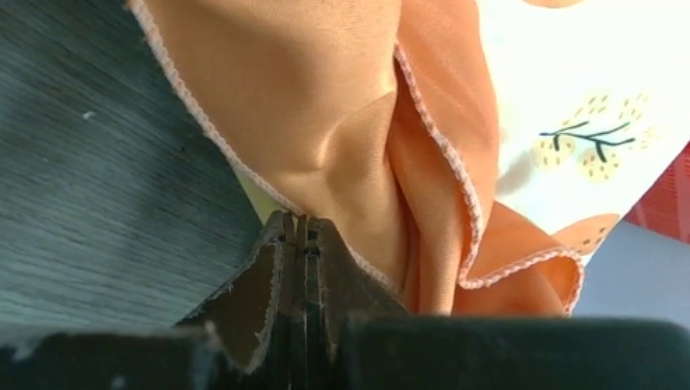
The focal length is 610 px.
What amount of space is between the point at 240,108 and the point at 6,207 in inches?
3.75

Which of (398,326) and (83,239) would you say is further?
(83,239)

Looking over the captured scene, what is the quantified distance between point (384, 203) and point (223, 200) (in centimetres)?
11.9

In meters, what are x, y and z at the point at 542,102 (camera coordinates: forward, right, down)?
(0.171, 0.055, -0.026)

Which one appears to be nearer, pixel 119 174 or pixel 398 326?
pixel 398 326

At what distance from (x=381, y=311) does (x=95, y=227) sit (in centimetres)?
13.7

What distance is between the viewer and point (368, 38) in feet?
0.36

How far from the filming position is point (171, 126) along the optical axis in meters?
0.21

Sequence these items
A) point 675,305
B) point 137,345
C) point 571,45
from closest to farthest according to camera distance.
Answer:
point 137,345 → point 571,45 → point 675,305

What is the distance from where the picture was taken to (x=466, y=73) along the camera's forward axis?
140mm

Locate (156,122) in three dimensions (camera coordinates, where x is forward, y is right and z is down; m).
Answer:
(0.203, -0.065, -0.025)

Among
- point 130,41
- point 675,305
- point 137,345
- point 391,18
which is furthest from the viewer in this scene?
point 675,305

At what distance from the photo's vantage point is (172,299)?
23.2 cm

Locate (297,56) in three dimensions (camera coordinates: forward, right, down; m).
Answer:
(0.104, -0.008, -0.024)

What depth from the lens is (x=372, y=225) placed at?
138 millimetres

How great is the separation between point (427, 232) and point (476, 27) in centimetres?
5.1

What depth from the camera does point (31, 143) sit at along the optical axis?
0.17 metres

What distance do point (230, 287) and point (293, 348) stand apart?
0.087 ft

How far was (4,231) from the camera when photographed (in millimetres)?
168

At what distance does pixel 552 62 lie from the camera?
16.6cm

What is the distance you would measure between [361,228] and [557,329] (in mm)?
103

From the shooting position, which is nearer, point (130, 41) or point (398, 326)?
point (398, 326)

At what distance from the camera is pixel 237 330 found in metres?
0.08
